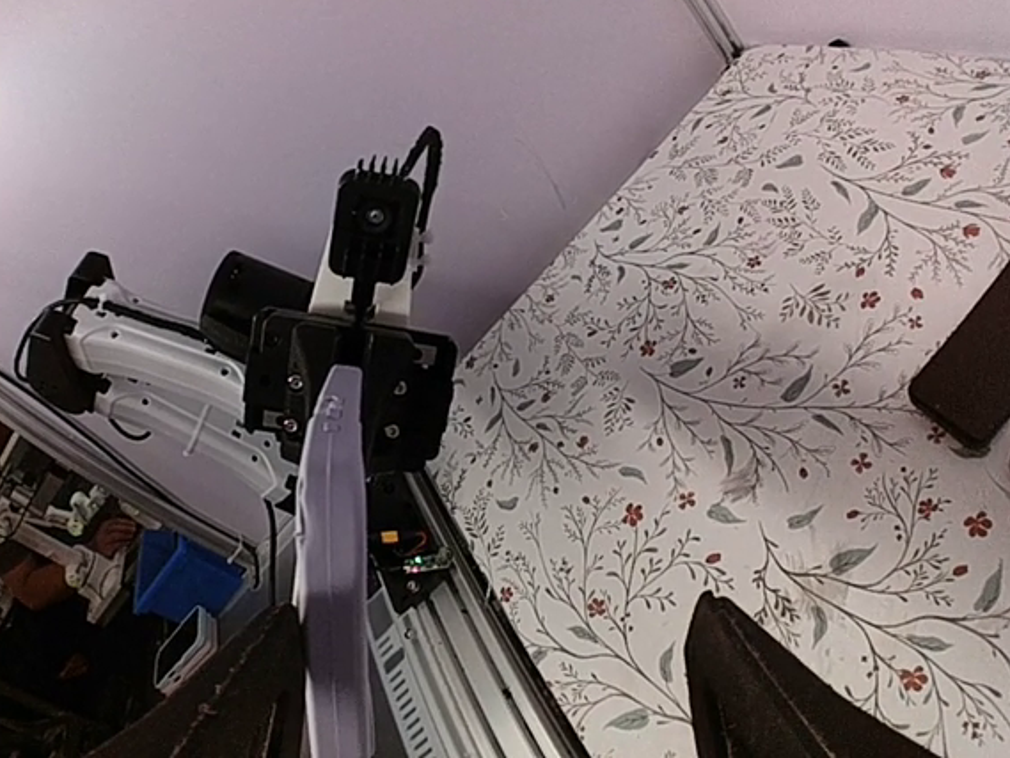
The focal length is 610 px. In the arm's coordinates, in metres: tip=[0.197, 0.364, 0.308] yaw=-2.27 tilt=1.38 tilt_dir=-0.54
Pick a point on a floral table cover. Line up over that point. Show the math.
Floral table cover: pixel (684, 421)
Where the gripper would land: (839, 743)
Error right in the image ≈ -0.040 m
Error up in the image ≈ 0.272 m
Image right, in the arm's axes = (cos(yaw), sin(yaw)) = (cos(-2.27), sin(-2.27)) = (-0.644, -0.765)
Image up, in the arm's axes = (-sin(yaw), cos(yaw)) = (0.765, -0.644)
Move = error right × image right + error up × image up = -0.040 × (-0.644, -0.765) + 0.272 × (0.765, -0.644) = (0.234, -0.145) m
Goal = tip + move = (0.197, 0.364) + (0.234, -0.145) = (0.431, 0.219) m
Distance to move = √(0.234² + (-0.145)²) = 0.275 m
Already lined up (within 0.02 m)? 0.275 ≥ 0.02, so no
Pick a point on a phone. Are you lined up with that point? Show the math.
Phone: pixel (994, 357)
Where the gripper would land: (839, 743)
Error right in the image ≈ 0.186 m
Error up in the image ≈ 0.176 m
Image right, in the arm's axes = (cos(yaw), sin(yaw)) = (cos(-2.27), sin(-2.27)) = (-0.644, -0.765)
Image up, in the arm's axes = (-sin(yaw), cos(yaw)) = (0.765, -0.644)
Move = error right × image right + error up × image up = 0.186 × (-0.644, -0.765) + 0.176 × (0.765, -0.644) = (0.015, -0.256) m
Goal = tip + move = (0.197, 0.364) + (0.015, -0.256) = (0.212, 0.108) m
Distance to move = √(0.015² + (-0.256)²) = 0.256 m
Lined up (within 0.02 m)? 0.256 ≥ 0.02, so no
